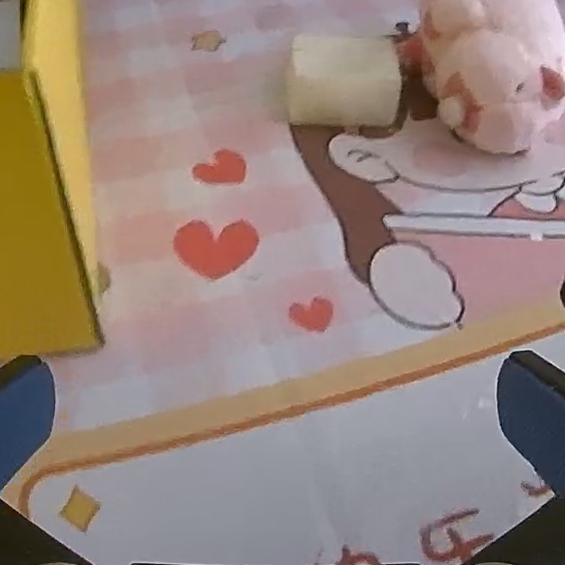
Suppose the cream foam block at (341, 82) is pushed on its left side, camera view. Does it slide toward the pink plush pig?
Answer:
Yes.
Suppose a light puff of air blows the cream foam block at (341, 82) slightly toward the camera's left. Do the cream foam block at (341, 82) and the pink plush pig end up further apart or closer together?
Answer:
Further apart.
